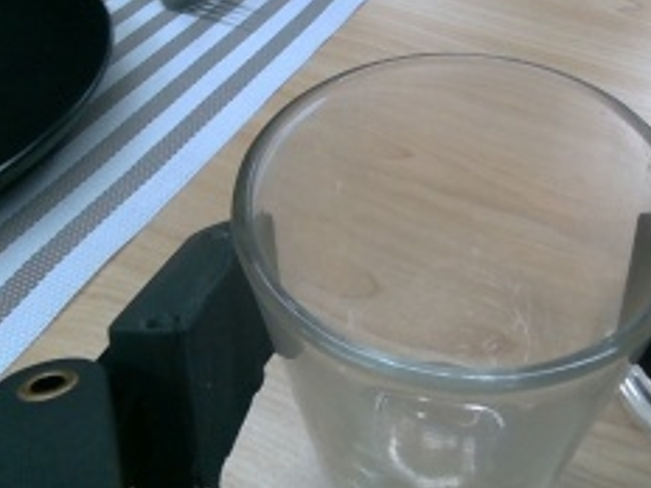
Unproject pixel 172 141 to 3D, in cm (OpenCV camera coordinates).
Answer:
(-6.2, -4.3, 26.3)

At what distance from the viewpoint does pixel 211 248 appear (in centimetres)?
8.7

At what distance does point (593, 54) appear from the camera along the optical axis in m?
0.282

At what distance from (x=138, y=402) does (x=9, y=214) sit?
0.197 meters

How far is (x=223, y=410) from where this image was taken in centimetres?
8.3

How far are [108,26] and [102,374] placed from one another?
23.9 cm

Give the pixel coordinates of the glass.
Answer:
(467, 307)

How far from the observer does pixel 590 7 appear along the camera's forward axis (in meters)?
0.310

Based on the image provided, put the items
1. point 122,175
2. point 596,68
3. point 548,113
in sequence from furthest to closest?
point 596,68 > point 122,175 > point 548,113

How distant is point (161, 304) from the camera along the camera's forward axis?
0.245ft

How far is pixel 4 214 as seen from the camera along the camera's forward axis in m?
0.243

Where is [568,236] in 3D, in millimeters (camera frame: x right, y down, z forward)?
(47, -1, 112)

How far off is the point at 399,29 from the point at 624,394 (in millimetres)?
212

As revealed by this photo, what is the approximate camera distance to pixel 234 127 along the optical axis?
26.5 cm

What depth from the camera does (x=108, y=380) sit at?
0.228ft

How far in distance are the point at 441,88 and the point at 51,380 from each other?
2.84 inches

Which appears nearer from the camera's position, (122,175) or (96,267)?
(96,267)
